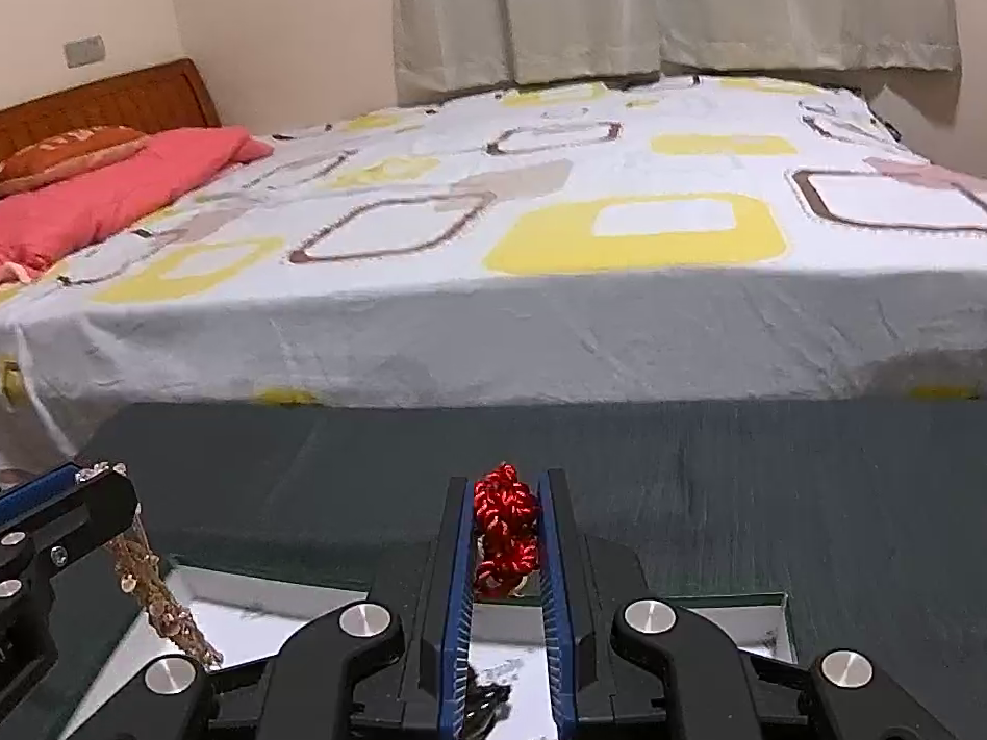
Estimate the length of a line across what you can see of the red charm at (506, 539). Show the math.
Actual span: about 2.6 cm
Endpoints: (506, 463), (506, 596)
Apparent span = 596 - 463 = 133 px
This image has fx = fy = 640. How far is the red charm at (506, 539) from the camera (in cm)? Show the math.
Distance = focal length * actual span / apparent span = 640 * 2.6 / 133 = 12.5 cm
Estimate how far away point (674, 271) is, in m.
0.466
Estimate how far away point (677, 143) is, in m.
0.909
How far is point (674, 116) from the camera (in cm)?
114.2
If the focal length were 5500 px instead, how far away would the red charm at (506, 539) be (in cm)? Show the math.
Distance = focal length * actual span / apparent span = 5500 * 2.6 / 133 = 107.5 cm
